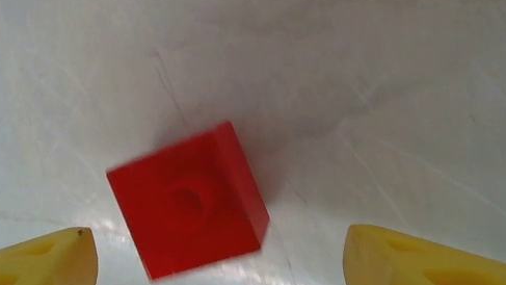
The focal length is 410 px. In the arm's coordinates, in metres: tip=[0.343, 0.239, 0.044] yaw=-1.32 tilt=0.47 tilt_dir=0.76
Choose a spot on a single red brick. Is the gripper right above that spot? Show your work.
Single red brick: pixel (189, 200)
Where the gripper would land: (226, 235)
Error right in the image ≈ -0.009 m
Error up in the image ≈ 0.009 m
Image right, in the arm's axes = (cos(yaw), sin(yaw)) = (cos(-1.32), sin(-1.32)) = (0.248, -0.969)
Image up, in the arm's axes = (-sin(yaw), cos(yaw)) = (0.969, 0.248)
Move = error right × image right + error up × image up = -0.009 × (0.248, -0.969) + 0.009 × (0.969, 0.248) = (0.006, 0.011) m
Target = tip + move = (0.343, 0.239) + (0.006, 0.011) = (0.349, 0.250) m
Length of the move = √(0.006² + 0.011²) = 0.013 m
Lined up (within 0.02 m)? 0.013 < 0.02, so yes
